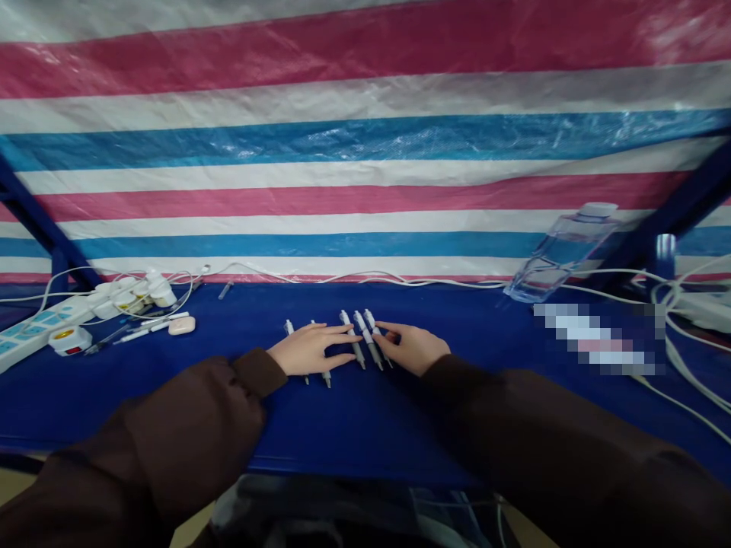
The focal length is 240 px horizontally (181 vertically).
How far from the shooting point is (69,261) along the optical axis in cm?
37.2

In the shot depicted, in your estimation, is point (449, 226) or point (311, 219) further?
point (449, 226)

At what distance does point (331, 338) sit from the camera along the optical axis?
1.130 feet

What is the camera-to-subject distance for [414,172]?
1.504ft

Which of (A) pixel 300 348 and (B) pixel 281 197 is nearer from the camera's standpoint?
(A) pixel 300 348

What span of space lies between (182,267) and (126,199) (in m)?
0.224

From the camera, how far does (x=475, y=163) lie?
0.459m

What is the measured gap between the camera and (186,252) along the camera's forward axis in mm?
489

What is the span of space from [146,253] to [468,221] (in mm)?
723

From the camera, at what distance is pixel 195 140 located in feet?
1.170

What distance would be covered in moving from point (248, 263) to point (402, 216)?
0.373m

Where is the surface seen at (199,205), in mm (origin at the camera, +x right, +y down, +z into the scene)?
(-340, -193, 426)

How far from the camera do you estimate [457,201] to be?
535 mm

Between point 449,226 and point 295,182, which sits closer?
point 295,182

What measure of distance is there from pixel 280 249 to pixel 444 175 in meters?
0.361

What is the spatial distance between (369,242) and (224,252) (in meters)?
0.346

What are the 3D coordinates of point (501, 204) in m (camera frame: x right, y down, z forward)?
(0.244, -0.175, 0.553)

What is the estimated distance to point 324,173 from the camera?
0.443 meters

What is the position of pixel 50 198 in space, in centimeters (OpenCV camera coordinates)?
(-60.0, -19.9, 30.9)

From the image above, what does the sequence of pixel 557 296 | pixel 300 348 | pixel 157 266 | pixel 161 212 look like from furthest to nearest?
pixel 557 296 → pixel 157 266 → pixel 161 212 → pixel 300 348

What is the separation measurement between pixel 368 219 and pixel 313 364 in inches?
15.08

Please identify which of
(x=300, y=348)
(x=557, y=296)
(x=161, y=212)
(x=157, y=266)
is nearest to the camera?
(x=300, y=348)

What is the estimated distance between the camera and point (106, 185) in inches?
13.52
